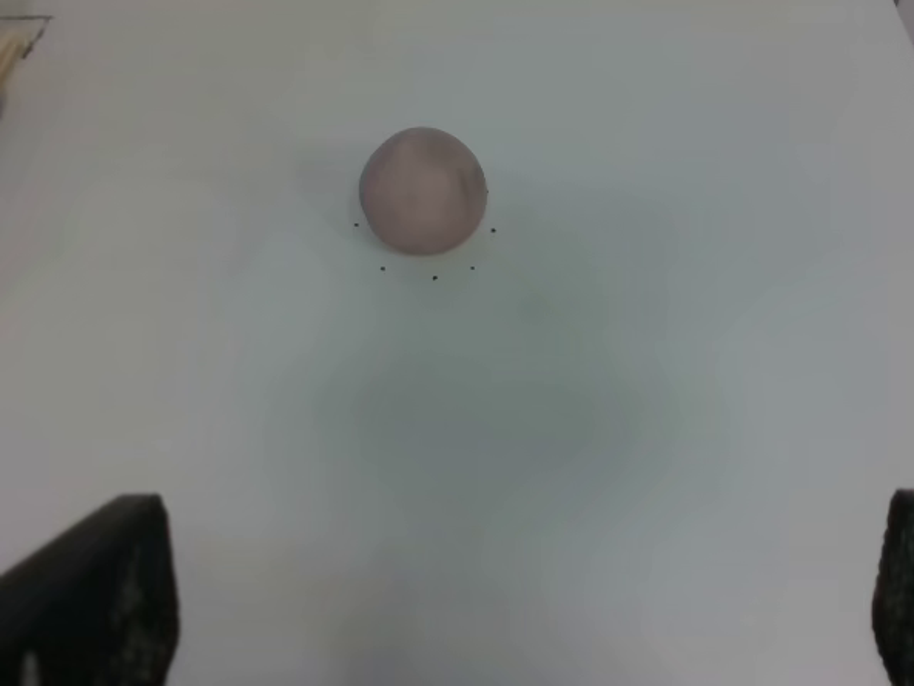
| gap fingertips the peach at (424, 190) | 0.35 m |
